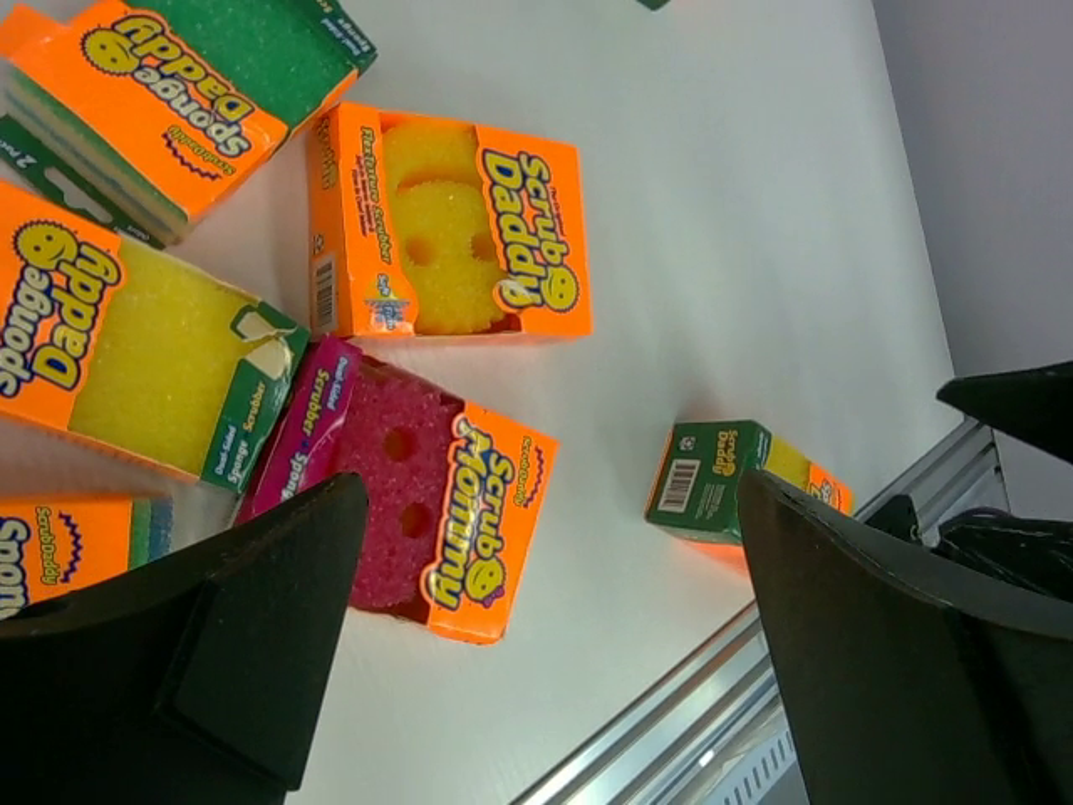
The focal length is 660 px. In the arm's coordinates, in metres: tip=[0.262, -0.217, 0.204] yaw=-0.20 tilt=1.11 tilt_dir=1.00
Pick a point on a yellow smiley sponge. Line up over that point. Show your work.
Yellow smiley sponge: at (445, 228)
Where the gripper would land: (314, 485)
Error right in the image ≈ 0.045 m
Error up in the image ≈ 0.120 m
Image right, in the arm's axes = (cos(yaw), sin(yaw)) = (cos(-0.20), sin(-0.20)) = (0.980, -0.199)
Image up, in the arm's axes = (-sin(yaw), cos(yaw)) = (0.199, 0.980)
Move = error right × image right + error up × image up = 0.045 × (0.980, -0.199) + 0.120 × (0.199, 0.980) = (0.068, 0.109) m
Target = tip + move = (0.262, -0.217) + (0.068, 0.109) = (0.330, -0.108) m
Distance to move = √(0.068² + 0.109²) = 0.128 m
Lined up to begin with (within 0.02 m)? 0.128 ≥ 0.02, so no
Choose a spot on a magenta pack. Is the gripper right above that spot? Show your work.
Magenta pack: at (411, 512)
Where the gripper would land: (314, 485)
Error right in the image ≈ 0.033 m
Error up in the image ≈ -0.012 m
Image right, in the arm's axes = (cos(yaw), sin(yaw)) = (cos(-0.20), sin(-0.20)) = (0.980, -0.199)
Image up, in the arm's axes = (-sin(yaw), cos(yaw)) = (0.199, 0.980)
Move = error right × image right + error up × image up = 0.033 × (0.980, -0.199) + (-0.012) × (0.199, 0.980) = (0.030, -0.018) m
Target = tip + move = (0.262, -0.217) + (0.030, -0.018) = (0.292, -0.235) m
Distance to move = √(0.030² + (-0.018)²) = 0.035 m
Lined up (within 0.02 m)? 0.035 ≥ 0.02, so no
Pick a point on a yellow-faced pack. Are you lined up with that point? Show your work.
Yellow-faced pack: at (126, 344)
Where the gripper would land: (314, 485)
Error right in the image ≈ -0.079 m
Error up in the image ≈ 0.049 m
Image right, in the arm's axes = (cos(yaw), sin(yaw)) = (cos(-0.20), sin(-0.20)) = (0.980, -0.199)
Image up, in the arm's axes = (-sin(yaw), cos(yaw)) = (0.199, 0.980)
Move = error right × image right + error up × image up = -0.079 × (0.980, -0.199) + 0.049 × (0.199, 0.980) = (-0.068, 0.064) m
Target = tip + move = (0.262, -0.217) + (-0.068, 0.064) = (0.194, -0.153) m
Distance to move = √((-0.068)² + 0.064²) = 0.093 m
Lined up (within 0.02 m)? 0.093 ≥ 0.02, so no
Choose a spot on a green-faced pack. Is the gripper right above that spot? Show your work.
Green-faced pack: at (185, 93)
Where the gripper would land: (314, 485)
Error right in the image ≈ -0.068 m
Error up in the image ≈ 0.142 m
Image right, in the arm's axes = (cos(yaw), sin(yaw)) = (cos(-0.20), sin(-0.20)) = (0.980, -0.199)
Image up, in the arm's axes = (-sin(yaw), cos(yaw)) = (0.199, 0.980)
Move = error right × image right + error up × image up = -0.068 × (0.980, -0.199) + 0.142 × (0.199, 0.980) = (-0.038, 0.153) m
Target = tip + move = (0.262, -0.217) + (-0.038, 0.153) = (0.224, -0.064) m
Distance to move = √((-0.038)² + 0.153²) = 0.158 m
Lined up (within 0.02 m)? 0.158 ≥ 0.02, so no
